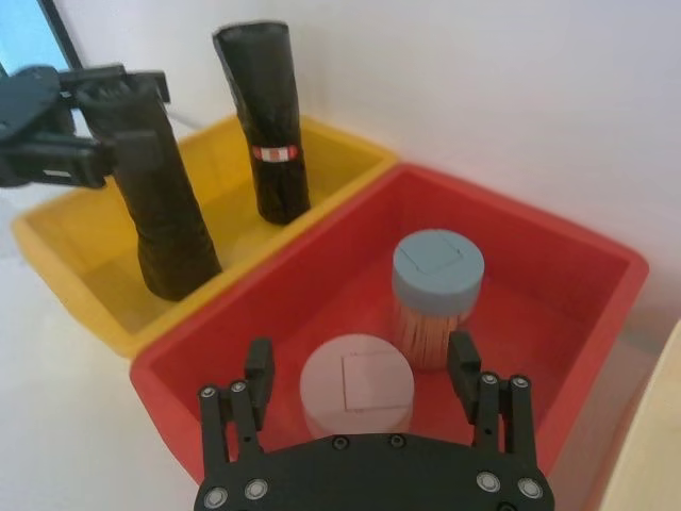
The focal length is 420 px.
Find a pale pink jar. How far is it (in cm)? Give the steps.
Location: (356, 390)
Edges: (300, 388), (413, 380)
Size in the image = sqrt((413 - 300)^2 + (388 - 380)^2) = 113 px
Actual size: about 4.8 cm
Distance from the camera = focal length * actual size / size in the image = 420 * 4.8 / 113 = 17.8 cm
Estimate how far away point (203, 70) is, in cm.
44.7
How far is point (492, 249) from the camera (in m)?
0.295
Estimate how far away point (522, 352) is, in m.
0.267
